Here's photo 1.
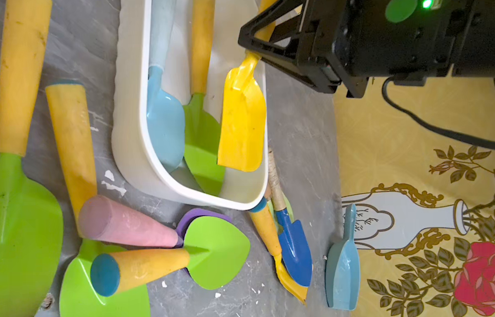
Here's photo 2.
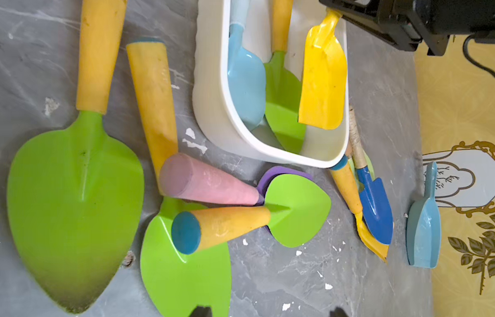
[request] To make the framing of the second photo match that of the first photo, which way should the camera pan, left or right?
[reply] Right.
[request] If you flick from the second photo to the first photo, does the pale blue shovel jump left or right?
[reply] Left.
